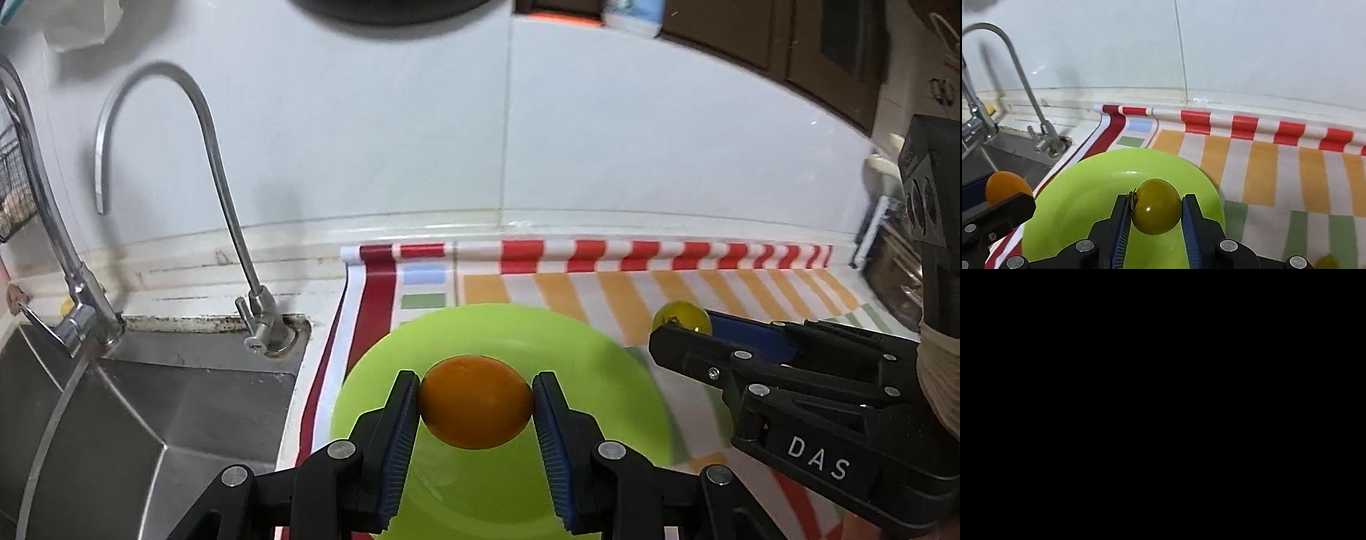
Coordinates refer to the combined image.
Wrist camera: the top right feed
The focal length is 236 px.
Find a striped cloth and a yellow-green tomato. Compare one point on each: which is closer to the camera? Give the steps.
Striped cloth: pixel (1324, 180), depth ~ 23.7 cm
Yellow-green tomato: pixel (1157, 205), depth ~ 10.8 cm
Compare the depths: 10.8 < 23.7
Closer to the camera: yellow-green tomato
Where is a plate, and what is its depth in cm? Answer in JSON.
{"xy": [1075, 207], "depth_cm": 26.5}
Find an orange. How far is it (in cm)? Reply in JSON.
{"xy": [1005, 185], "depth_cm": 13.1}
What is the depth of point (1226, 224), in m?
0.227
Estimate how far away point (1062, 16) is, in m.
0.324
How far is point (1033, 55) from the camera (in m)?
0.405
